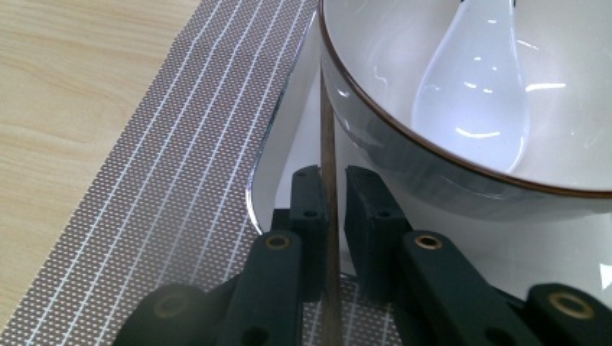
- lens-to-point at (78, 69) distance: 17.7 cm
- farthest of the point at (485, 19) and the point at (184, 98): the point at (184, 98)
- nearer item, the white spoon at pixel (478, 80) vs the point at (64, 183): the white spoon at pixel (478, 80)
- the point at (290, 157) depth estimate: 14.5 cm
- nearer to lens (the point at (377, 134) / the point at (423, 133)): the point at (377, 134)
